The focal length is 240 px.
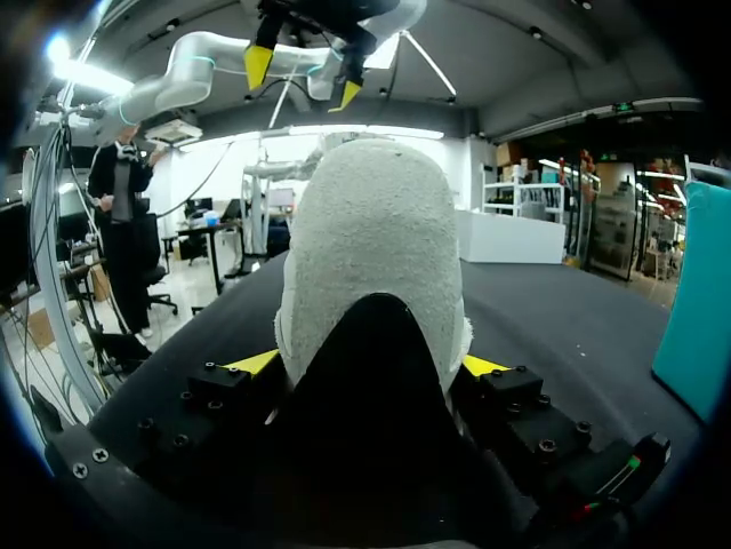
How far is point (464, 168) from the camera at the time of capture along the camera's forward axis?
14.758 feet

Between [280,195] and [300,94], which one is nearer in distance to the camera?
[300,94]

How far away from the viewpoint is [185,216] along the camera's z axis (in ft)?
10.966

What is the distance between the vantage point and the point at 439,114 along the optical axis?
13.489ft

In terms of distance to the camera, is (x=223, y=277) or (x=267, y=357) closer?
(x=267, y=357)

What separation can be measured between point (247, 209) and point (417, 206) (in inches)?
89.14

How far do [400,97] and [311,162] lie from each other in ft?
12.247

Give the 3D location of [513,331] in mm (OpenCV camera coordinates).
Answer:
(133, 56, 187)

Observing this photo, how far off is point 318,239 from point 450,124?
5.392 metres

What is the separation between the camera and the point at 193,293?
2.187 m

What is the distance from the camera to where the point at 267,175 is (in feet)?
5.706

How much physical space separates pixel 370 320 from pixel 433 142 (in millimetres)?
5232

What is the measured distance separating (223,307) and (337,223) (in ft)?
0.737

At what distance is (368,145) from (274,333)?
0.166 meters

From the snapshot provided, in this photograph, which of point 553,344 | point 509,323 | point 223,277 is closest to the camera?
point 553,344

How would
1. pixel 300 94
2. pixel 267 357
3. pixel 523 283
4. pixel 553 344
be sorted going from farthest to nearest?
pixel 300 94, pixel 523 283, pixel 553 344, pixel 267 357

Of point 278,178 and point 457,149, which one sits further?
point 457,149

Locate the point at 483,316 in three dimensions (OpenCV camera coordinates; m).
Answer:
(0.116, 0.046, 0.219)

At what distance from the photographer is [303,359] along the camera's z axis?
74mm

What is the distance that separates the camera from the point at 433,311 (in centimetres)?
7.2

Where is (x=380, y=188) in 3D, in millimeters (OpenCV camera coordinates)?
(4, -24, 68)

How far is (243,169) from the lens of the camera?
1.678m

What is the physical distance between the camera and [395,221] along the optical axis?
6.9cm
